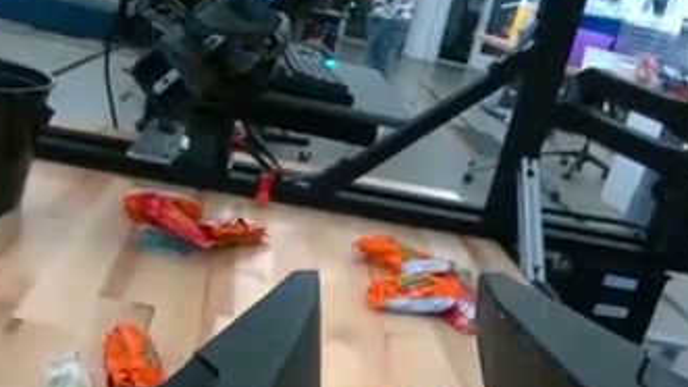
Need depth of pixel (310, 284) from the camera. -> Its depth is about 9.9 cm.
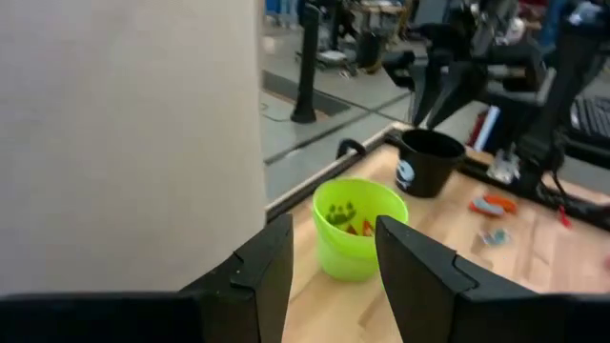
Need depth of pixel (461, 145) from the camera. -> Its depth is about 68.1 cm.
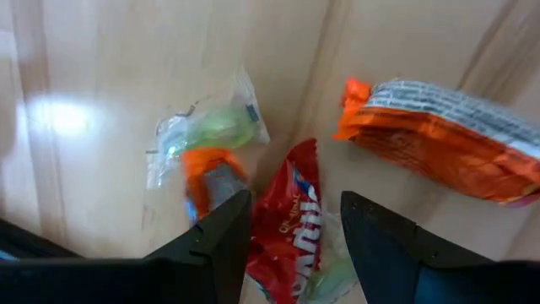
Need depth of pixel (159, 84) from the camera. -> Its depth is about 13.7 cm.
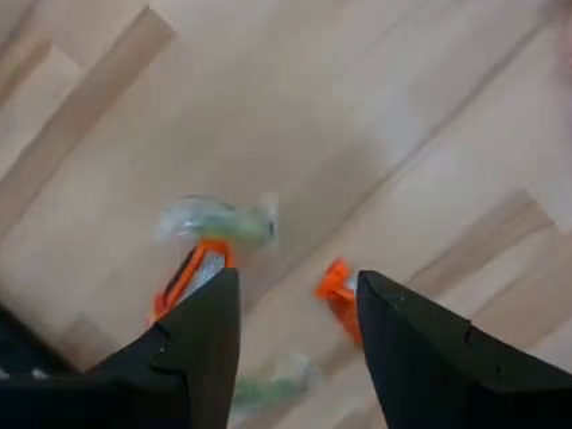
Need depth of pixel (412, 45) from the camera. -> Its depth is about 24.2 cm.
